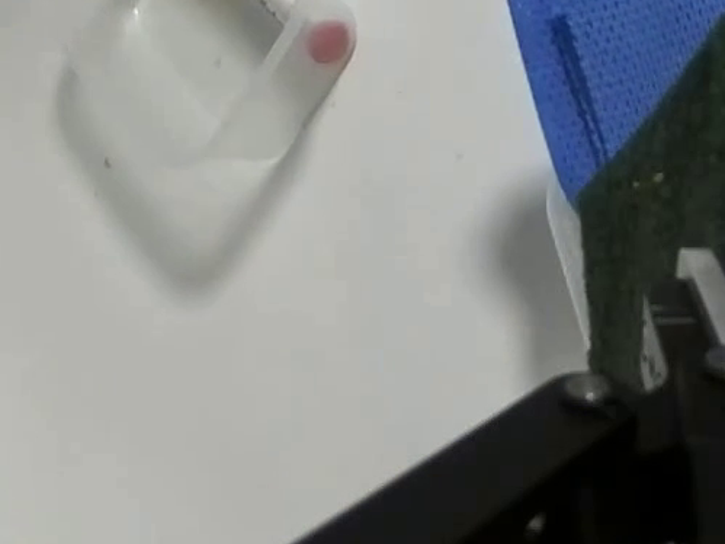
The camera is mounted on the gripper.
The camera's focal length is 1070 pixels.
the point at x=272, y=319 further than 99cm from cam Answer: No
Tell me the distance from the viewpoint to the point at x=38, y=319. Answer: Around 0.593m
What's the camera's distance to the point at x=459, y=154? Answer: Around 0.431m
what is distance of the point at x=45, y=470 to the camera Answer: Around 0.576m
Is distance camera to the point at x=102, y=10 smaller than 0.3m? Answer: No
